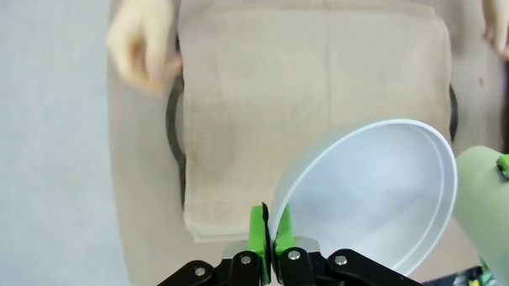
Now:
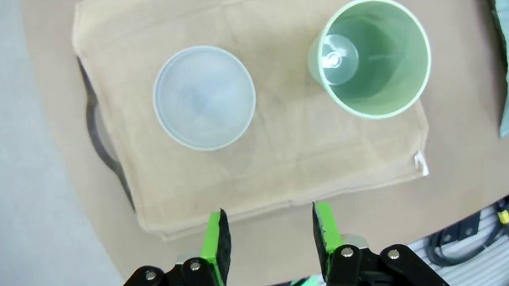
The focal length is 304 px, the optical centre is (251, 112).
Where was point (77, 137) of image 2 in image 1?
[146, 118]
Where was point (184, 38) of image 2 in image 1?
[287, 62]
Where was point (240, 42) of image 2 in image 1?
[332, 82]
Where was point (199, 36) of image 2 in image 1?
[300, 65]
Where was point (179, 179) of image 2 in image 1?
[240, 187]
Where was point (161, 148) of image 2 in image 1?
[233, 153]
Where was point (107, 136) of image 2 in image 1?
[180, 127]
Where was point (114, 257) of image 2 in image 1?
[135, 246]
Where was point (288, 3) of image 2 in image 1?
[377, 63]
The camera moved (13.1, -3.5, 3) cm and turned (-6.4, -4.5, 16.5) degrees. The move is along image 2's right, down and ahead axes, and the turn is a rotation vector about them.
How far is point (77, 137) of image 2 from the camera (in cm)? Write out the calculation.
Match in image 1: (146, 118)
Lens distortion: too large to triangulate
Depth ≈ 37.2 cm
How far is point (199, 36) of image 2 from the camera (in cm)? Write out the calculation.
Match in image 1: (300, 65)
Lens distortion: small
Without the rotation = (300, 65) rotated by (6.4, 4.5, -16.5) degrees = (305, 13)
Shift in x = 305 - 199 = 106 px
Pixels from centre = 305 - 251 = 54 px
Depth = (focal length * move right - pixels from centre * move ahead) / shift = (304 * 13.1 - 54 * 3) / 106 = (3982.4 - 162) / 106 = 3820.4 / 106 = 36.0 cm
